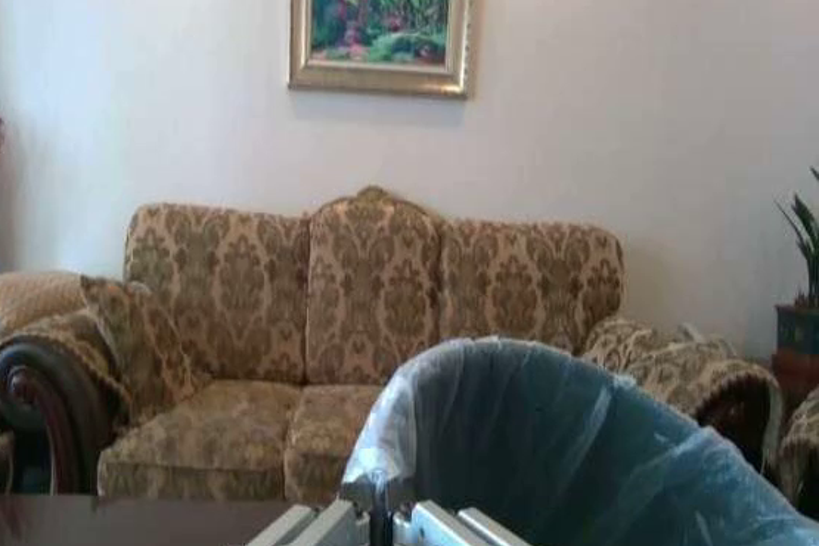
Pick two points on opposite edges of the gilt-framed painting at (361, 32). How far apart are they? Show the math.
Physical size ≈ 79.1 cm
Edge pixels: (290, 30), (470, 37)
Size in pixels = √((470 − 290)² + (37 − 30)²) = 180 px
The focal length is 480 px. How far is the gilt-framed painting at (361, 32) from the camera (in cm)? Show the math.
Depth = focal length × physical size / size in pixels = 480 × 79.1 / 180 = 210.9 cm
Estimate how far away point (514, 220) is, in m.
2.229
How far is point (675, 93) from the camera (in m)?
2.183
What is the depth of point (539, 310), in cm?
191.8
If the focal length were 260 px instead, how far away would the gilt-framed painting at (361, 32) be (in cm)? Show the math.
Depth = focal length × physical size / size in pixels = 260 × 79.1 / 180 = 114.3 cm
